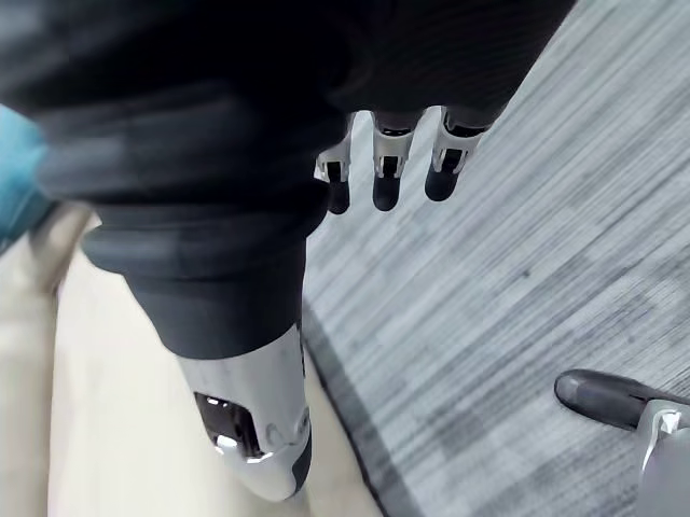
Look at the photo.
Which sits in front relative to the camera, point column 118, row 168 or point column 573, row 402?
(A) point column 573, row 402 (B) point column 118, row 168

B

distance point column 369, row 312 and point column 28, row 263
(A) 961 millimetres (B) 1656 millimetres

A

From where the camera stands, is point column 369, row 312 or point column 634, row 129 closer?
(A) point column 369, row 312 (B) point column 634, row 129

B

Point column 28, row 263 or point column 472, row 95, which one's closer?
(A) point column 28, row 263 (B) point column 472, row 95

B

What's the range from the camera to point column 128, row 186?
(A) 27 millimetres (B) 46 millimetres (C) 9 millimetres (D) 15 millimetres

B

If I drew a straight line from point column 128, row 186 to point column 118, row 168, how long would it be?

3 millimetres

